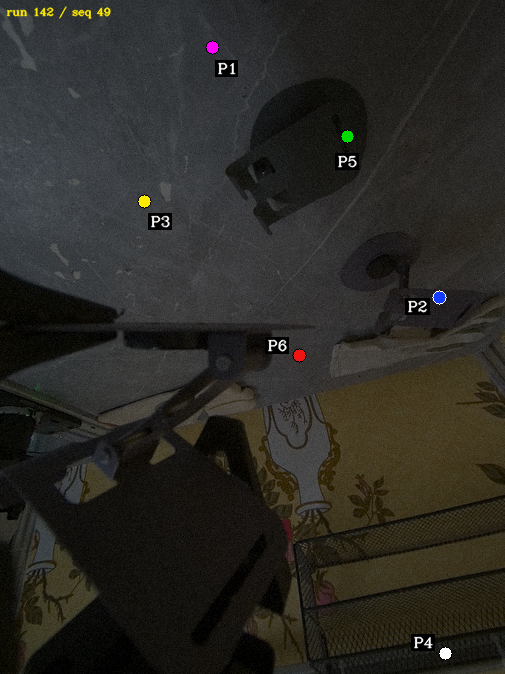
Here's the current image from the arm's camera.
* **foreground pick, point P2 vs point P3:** Point P3.
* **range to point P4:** 39.6cm.
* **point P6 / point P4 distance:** 42.7cm.
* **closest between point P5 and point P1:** Point P1.
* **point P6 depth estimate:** 46.0cm.
